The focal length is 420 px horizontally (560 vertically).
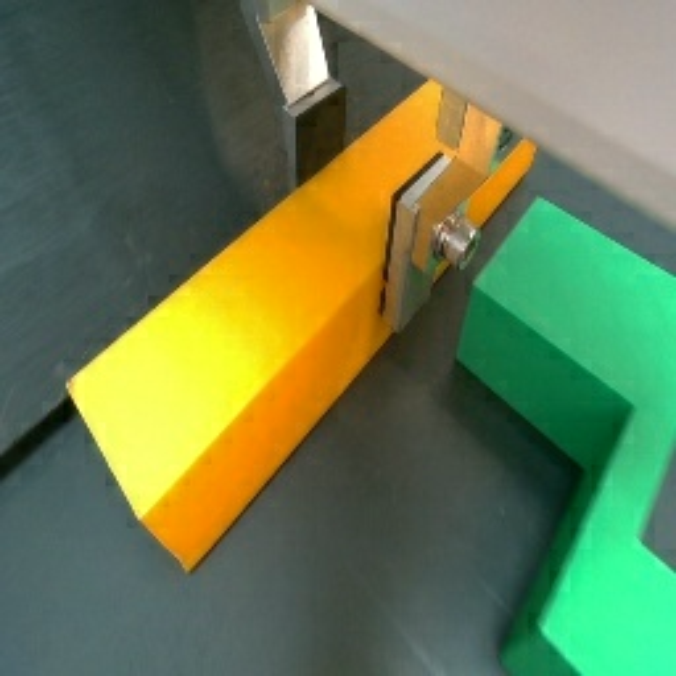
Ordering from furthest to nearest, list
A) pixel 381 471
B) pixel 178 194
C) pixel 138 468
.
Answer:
pixel 178 194 → pixel 381 471 → pixel 138 468

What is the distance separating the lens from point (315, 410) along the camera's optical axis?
5.19 inches

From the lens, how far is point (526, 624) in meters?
0.098

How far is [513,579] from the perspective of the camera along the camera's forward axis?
0.117 m

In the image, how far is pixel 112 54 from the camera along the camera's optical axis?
14.7cm

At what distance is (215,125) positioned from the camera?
166 mm

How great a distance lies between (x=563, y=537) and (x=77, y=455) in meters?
0.152

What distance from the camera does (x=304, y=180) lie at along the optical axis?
0.141 m

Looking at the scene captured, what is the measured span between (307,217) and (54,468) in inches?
4.16

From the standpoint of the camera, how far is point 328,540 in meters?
0.124

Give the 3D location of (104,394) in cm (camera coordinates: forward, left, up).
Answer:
(10.0, 5.5, -1.0)

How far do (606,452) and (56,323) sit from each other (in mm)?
172

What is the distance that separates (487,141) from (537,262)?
50 millimetres

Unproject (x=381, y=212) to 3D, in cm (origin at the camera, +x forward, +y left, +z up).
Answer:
(13.2, -1.6, 3.1)

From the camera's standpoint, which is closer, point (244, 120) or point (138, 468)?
point (138, 468)

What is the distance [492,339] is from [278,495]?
0.079 m

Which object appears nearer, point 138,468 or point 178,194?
point 138,468

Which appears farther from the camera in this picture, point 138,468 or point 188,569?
point 188,569

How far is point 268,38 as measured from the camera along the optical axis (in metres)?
0.116

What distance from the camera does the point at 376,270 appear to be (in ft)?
0.395

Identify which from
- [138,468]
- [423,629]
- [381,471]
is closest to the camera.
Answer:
[138,468]

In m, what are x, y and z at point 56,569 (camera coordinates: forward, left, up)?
(0.122, 0.082, -0.051)
